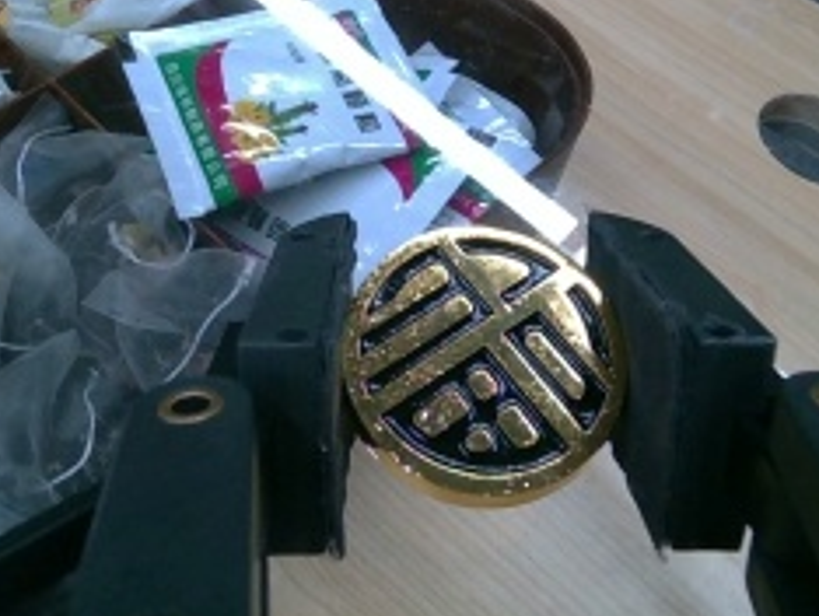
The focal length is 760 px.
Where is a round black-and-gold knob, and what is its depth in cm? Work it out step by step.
Location: (481, 358)
Edge pixels: (383, 264), (583, 464)
Apparent span = sqrt((583 - 383)^2 + (464 - 264)^2) = 283 px
Real span ≈ 3.2 cm
Depth = focal length * real span / apparent span = 760 * 3.2 / 283 = 8.6 cm
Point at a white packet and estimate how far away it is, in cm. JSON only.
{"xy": [260, 120], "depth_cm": 21.6}
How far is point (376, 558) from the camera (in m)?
0.210
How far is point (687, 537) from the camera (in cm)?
7.7
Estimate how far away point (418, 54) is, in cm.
27.8
